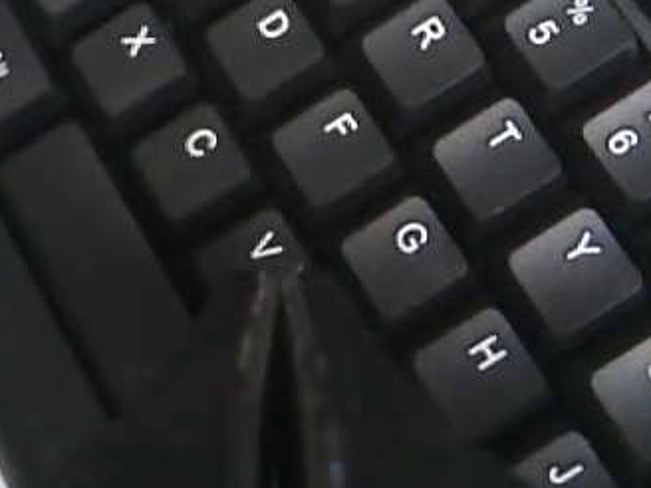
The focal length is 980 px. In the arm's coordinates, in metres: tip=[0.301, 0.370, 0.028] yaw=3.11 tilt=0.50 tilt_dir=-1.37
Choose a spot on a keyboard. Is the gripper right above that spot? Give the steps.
Keyboard: at (425, 38)
Going straight down, the gripper lands at: (290, 372)
Offset right in the picture ≈ 0.019 m
Offset up in the picture ≈ 0.049 m
Picture right, in the arm's axes = (cos(yaw), sin(yaw)) = (cos(3.11), sin(3.11)) = (-1.000, 0.032)
Picture up, in the arm's axes = (-sin(yaw), cos(yaw)) = (-0.032, -1.000)
Move = offset right · picture right + offset up · picture up = 0.019 · (-1.000, 0.032) + 0.049 · (-0.032, -1.000) = (-0.021, -0.048) m
Target = tip + move = (0.301, 0.370) + (-0.021, -0.048) = (0.280, 0.322) m
Length of the move = √((-0.021)² + (-0.048)²) = 0.052 m
Lined up (within 0.02 m)? 0.052 ≥ 0.02, so no
